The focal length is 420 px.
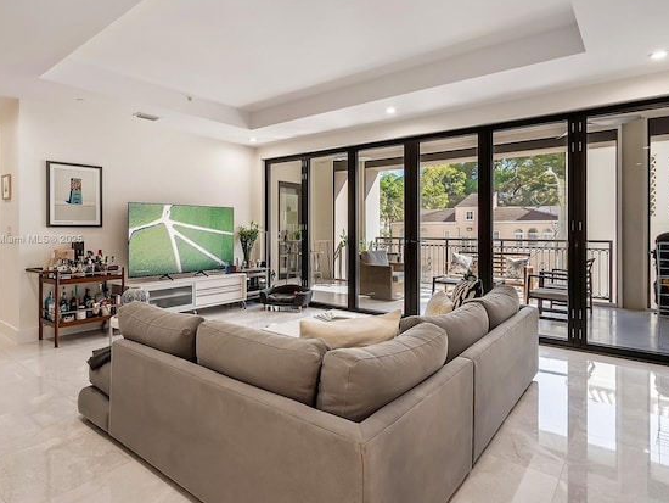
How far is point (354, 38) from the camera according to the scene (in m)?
3.41

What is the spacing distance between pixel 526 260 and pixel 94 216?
4.97 metres

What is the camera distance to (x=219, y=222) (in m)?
6.02

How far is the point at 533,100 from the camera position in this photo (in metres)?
4.31

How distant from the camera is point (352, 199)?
5.96 m

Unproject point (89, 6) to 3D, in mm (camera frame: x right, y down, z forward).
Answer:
(-1490, -1486, 2452)

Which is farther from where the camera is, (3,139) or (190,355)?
(3,139)

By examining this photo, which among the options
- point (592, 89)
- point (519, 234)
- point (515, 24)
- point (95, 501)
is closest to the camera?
point (95, 501)

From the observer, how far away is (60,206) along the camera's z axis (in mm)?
4532

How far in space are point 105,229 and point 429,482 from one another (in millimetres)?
4696

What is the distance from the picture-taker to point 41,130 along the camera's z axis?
14.3 feet

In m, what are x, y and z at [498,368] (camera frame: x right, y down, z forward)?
(0.90, 0.64, 2.39)

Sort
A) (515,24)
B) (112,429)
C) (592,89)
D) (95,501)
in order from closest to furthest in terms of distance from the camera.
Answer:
(95,501)
(112,429)
(515,24)
(592,89)

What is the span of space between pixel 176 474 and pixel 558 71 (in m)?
4.02

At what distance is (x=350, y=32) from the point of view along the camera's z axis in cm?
330

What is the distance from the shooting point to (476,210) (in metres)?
4.91

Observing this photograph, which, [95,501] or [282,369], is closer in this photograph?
[282,369]

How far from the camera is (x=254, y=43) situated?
137 inches

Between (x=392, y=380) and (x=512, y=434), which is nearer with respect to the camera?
(x=392, y=380)

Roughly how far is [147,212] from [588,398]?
15.8 feet

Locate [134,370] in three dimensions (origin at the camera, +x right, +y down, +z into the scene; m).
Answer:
(-1.00, 0.59, 2.07)

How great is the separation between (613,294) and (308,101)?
3868 mm

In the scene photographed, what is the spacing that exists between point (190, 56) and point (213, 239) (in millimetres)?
2766
